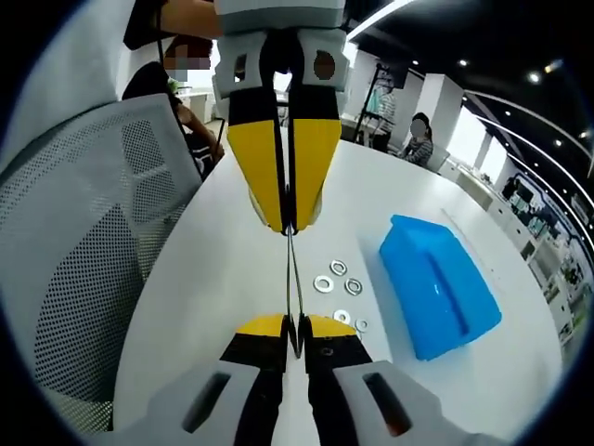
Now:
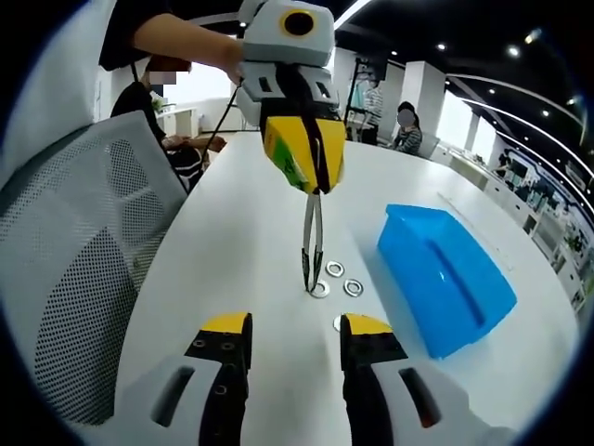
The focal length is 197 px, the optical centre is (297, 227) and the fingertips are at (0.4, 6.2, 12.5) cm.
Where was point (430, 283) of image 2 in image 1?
[423, 292]
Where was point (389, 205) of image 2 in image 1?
[394, 215]
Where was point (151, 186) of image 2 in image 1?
[167, 165]
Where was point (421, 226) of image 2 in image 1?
[422, 238]
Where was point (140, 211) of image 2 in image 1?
[154, 189]
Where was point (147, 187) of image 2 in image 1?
[163, 165]
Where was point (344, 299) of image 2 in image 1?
[344, 296]
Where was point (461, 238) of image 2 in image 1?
[457, 254]
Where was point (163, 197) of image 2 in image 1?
[177, 177]
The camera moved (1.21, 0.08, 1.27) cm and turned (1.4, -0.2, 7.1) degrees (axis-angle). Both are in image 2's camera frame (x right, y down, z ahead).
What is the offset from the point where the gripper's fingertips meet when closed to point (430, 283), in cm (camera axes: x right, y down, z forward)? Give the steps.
In image 1: (423, 292)
Lens distortion: too large to triangulate
Estimated depth ≈ 13.3 cm
Right of the camera ≈ 11.1 cm
Down from the camera ≈ 4.8 cm
From the fingertips = (right, down, depth) − fingertips = (11.1, 4.8, 13.3) − (0.4, 6.2, 12.5) = (10.7, -1.4, 0.8) cm
Would the fingertips close on that exact spot? no
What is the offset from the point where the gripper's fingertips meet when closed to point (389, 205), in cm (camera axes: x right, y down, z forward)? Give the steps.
In image 1: (394, 215)
Lens distortion: small
Without the rotation = (394, 215) rotated by (-1.4, 0.2, -7.1) degrees = (393, 208)
Parallax in x = 393 − 389 = 4 px, too small to triangulate
Estimated depth ≈ 19.9 cm
Right of the camera ≈ 10.1 cm
Down from the camera ≈ -2.4 cm
From the fingertips = (right, down, depth) − fingertips = (10.1, -2.4, 19.9) − (0.4, 6.2, 12.5) = (9.7, -8.6, 7.4) cm
Would the fingertips close on that exact spot? no
